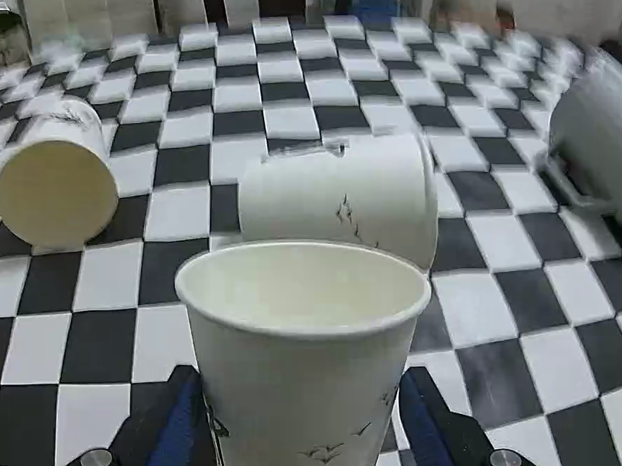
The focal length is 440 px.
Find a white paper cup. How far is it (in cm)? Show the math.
Location: (367, 191)
Edge pixels: (245, 172), (436, 205)
Size in the image = √((436 - 245)² + (205 - 172)²) = 194 px
True size ≈ 7.9 cm
Distance = focal length × true size / size in the image = 440 × 7.9 / 194 = 17.9 cm
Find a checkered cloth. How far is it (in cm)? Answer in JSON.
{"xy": [602, 350], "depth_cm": 17.4}
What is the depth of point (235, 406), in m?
0.094
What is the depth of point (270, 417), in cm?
9.1
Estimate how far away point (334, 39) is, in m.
0.366
